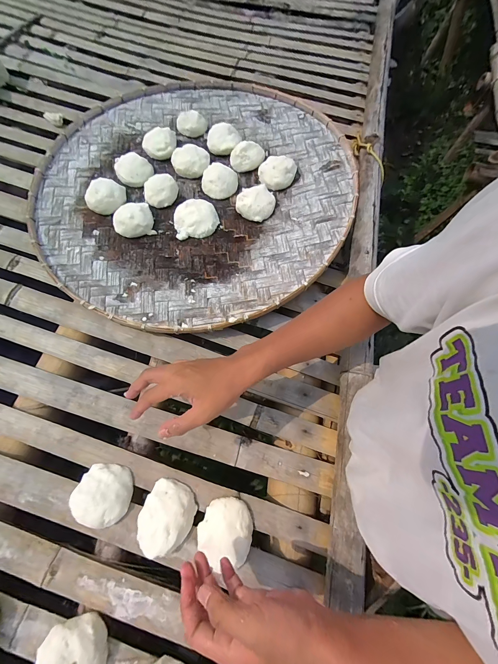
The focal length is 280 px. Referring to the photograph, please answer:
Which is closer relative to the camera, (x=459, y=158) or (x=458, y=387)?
(x=458, y=387)

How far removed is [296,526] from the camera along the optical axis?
433mm

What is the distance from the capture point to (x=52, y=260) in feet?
1.854

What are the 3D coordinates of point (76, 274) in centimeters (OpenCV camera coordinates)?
(-34.5, -11.5, 55.2)

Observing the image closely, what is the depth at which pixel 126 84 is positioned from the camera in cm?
77.2

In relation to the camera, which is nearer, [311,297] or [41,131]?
[311,297]

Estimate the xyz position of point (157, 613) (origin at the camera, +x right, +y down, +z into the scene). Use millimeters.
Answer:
(-127, 394, 385)

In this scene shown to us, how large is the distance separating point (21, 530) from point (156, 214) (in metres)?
0.613

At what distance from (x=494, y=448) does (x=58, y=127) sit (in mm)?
1015

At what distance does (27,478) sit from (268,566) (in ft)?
1.306

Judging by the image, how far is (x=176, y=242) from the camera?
0.597 meters

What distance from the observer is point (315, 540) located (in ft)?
1.404

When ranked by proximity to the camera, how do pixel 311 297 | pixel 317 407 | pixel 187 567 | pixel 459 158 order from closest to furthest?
pixel 187 567, pixel 317 407, pixel 311 297, pixel 459 158

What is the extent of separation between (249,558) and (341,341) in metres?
0.353

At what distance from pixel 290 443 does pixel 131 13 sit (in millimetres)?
1420

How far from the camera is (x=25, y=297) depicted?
1.795 ft

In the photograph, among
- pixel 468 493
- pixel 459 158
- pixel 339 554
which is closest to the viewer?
pixel 468 493

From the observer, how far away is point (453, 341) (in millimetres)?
198

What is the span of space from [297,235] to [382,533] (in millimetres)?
517

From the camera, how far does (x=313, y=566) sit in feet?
1.390

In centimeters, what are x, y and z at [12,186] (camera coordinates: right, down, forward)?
(-54.9, -33.8, 64.0)

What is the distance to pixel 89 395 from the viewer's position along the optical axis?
48.6 cm

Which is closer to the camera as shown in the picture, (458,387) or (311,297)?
(458,387)
